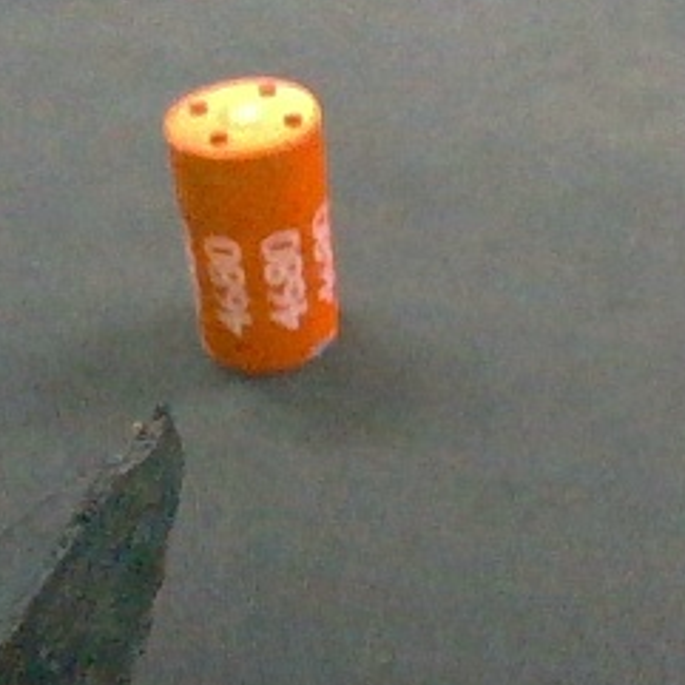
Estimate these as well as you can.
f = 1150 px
width (the orange cap near (254,223))	4.2 cm.
the orange cap near (254,223) length estimate	9.3 cm.
the orange cap near (254,223) range from camera	32.8 cm.
